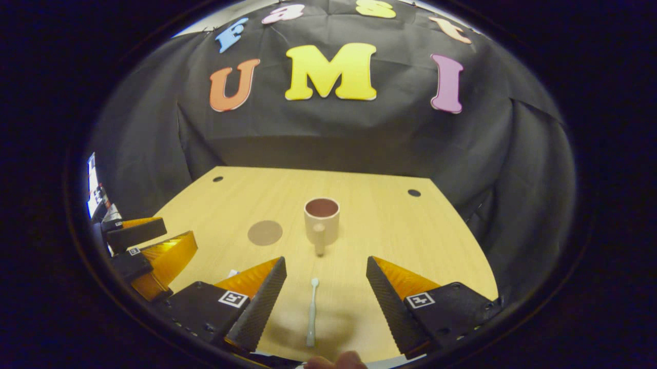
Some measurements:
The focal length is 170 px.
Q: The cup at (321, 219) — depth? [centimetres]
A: 31.2
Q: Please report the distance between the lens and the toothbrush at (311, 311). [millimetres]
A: 227
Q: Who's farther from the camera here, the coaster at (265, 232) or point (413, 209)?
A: point (413, 209)
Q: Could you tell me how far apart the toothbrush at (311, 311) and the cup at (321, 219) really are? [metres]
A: 0.195
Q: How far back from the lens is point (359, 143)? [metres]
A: 0.601
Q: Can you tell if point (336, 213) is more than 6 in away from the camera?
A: yes
